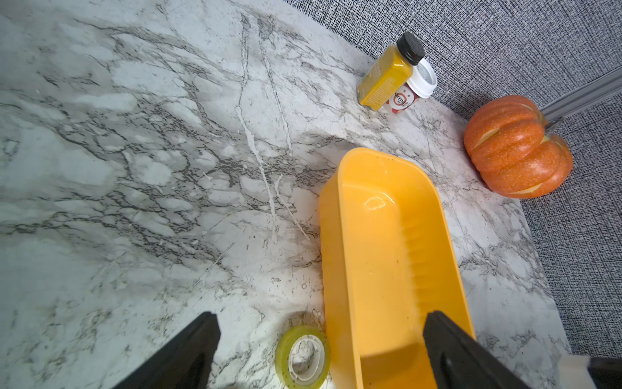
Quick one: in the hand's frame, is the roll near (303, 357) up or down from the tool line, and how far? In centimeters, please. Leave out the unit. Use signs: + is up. -12.4
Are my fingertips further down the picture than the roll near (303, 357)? no
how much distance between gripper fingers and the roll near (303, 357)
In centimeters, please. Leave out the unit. 13.6
